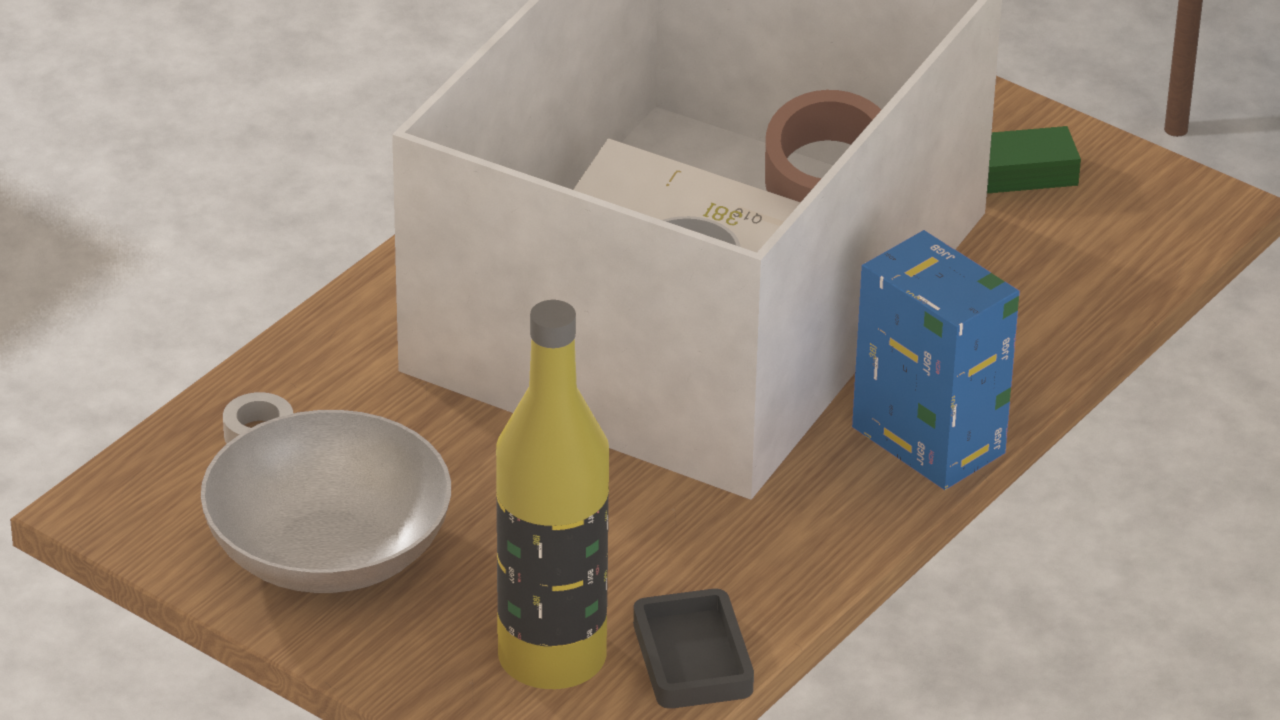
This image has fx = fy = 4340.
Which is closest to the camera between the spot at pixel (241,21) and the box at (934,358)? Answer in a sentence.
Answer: The box at (934,358) is closer to the camera.
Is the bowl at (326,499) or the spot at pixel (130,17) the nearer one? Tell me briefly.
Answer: The bowl at (326,499), it seems.
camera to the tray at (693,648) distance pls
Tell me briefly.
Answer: Approximately 9.9 feet.
